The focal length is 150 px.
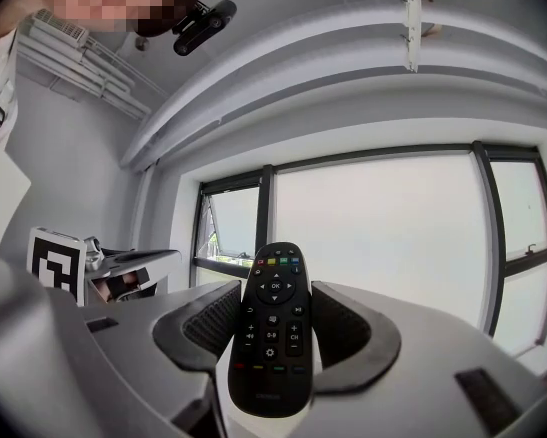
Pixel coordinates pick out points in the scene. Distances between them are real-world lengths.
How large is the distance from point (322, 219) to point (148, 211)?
6.823 feet

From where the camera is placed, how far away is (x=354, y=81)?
0.592 meters

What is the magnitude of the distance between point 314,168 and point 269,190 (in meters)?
0.392

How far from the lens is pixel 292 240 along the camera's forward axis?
3.604 ft

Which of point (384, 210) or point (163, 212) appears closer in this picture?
point (384, 210)

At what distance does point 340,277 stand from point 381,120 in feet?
3.139

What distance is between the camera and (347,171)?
97.8 cm

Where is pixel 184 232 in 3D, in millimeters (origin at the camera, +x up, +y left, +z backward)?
(-150, 930, -1455)

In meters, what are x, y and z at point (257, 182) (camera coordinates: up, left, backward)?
(0.316, 0.140, -1.278)

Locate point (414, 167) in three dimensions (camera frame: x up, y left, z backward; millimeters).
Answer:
(331, -944, -749)

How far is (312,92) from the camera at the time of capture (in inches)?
28.34

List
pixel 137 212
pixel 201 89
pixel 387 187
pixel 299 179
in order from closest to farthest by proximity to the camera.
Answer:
pixel 201 89
pixel 387 187
pixel 299 179
pixel 137 212

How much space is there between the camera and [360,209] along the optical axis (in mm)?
902

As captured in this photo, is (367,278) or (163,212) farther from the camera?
(163,212)

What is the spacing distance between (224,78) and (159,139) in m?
0.920

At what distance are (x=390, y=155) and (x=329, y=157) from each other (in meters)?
0.433

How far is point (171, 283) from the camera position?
4.216ft

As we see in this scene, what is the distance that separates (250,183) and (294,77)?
2.921 feet

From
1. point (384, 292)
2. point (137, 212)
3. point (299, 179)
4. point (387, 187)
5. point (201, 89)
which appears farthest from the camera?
point (137, 212)

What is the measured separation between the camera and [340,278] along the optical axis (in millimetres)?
899

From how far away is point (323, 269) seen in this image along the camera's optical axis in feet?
3.154

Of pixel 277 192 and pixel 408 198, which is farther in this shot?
pixel 277 192

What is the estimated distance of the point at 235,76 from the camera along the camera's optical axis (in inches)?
25.68
